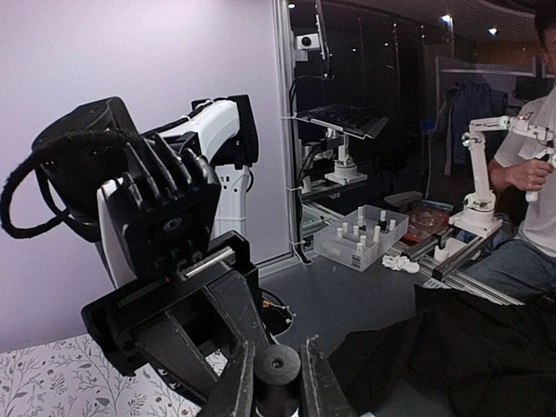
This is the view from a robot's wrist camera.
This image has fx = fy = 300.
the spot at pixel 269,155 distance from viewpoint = 72 cm
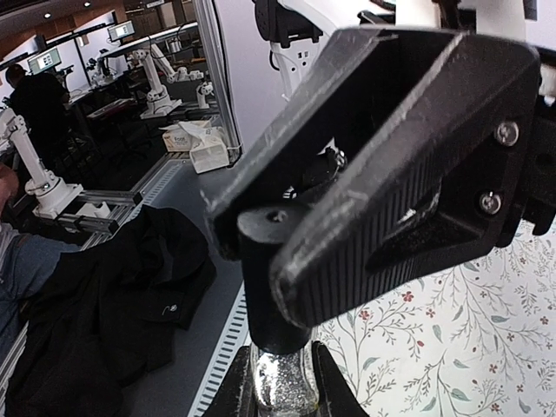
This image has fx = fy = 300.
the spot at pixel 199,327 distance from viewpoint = 43 cm
